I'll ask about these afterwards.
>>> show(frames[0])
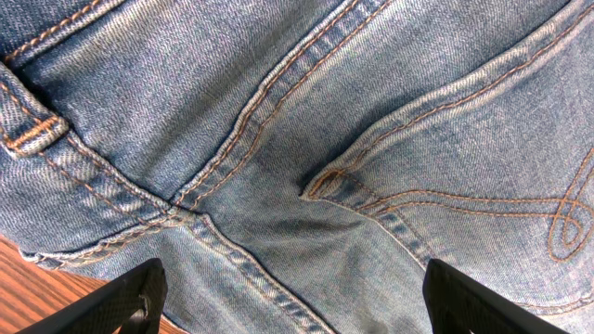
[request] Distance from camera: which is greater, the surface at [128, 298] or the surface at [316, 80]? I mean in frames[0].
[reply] The surface at [316, 80]
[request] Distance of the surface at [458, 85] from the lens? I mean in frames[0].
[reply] Approximately 11.4cm
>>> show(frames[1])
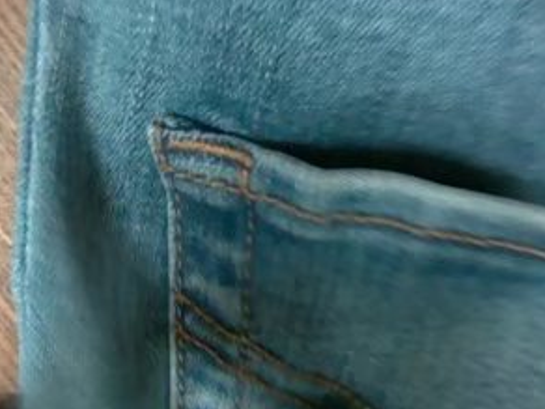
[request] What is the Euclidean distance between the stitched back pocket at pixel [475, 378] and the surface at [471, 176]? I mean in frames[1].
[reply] Approximately 4.0cm
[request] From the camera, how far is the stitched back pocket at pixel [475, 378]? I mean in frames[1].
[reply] Approximately 12.8cm
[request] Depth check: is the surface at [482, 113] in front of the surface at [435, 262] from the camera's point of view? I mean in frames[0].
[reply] No
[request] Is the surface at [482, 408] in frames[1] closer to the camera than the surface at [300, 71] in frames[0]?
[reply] No
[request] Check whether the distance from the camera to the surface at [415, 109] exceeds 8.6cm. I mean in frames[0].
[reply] Yes
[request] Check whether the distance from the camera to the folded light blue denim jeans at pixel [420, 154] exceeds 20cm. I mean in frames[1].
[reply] No
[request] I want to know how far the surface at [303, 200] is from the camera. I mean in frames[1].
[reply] Approximately 11.7cm
